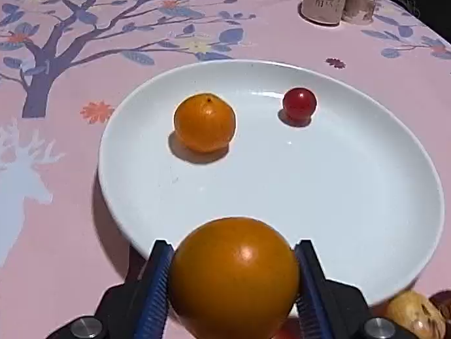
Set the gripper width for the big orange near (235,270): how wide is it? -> 0.036m
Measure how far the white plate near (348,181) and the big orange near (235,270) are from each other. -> 0.238m
